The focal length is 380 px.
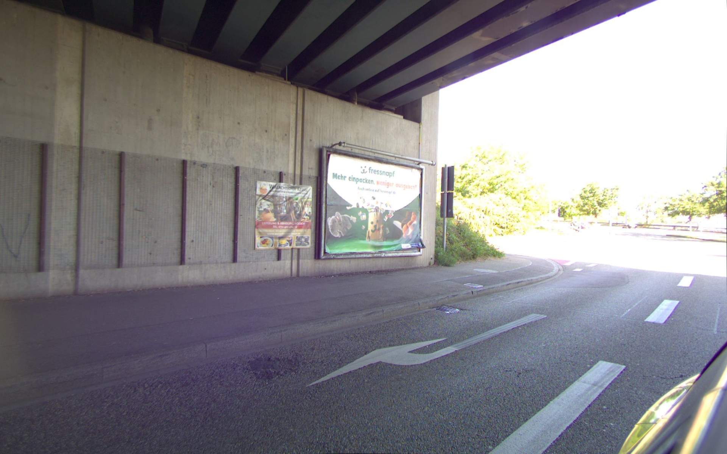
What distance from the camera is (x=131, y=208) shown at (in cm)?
684

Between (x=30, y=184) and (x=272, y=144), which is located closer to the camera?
(x=30, y=184)

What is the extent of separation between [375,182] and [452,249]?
4.75 meters

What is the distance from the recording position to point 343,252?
9819 millimetres

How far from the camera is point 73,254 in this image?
6341 millimetres

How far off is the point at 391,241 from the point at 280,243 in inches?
140

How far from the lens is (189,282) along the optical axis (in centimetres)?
750

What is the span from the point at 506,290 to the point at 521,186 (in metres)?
49.4

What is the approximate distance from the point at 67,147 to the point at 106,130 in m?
0.65

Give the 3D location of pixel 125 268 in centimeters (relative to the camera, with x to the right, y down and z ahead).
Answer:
(-422, 80, 679)

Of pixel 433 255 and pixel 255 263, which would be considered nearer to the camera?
pixel 255 263

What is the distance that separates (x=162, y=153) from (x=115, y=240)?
1741 millimetres

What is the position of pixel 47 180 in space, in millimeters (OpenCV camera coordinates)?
(-5011, -658, 6053)

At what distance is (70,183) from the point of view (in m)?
6.30

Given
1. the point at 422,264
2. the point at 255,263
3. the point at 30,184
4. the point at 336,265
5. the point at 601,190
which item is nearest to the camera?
the point at 30,184

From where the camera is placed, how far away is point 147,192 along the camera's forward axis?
700cm

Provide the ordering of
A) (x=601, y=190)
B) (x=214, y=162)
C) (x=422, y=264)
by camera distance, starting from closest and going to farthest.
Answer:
(x=214, y=162)
(x=422, y=264)
(x=601, y=190)

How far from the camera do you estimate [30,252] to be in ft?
19.5

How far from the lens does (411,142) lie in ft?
38.2

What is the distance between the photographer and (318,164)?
945 cm

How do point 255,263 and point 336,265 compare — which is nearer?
point 255,263

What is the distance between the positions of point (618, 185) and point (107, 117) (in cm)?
5797

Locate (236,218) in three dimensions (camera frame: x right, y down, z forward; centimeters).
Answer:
(-261, -8, 805)
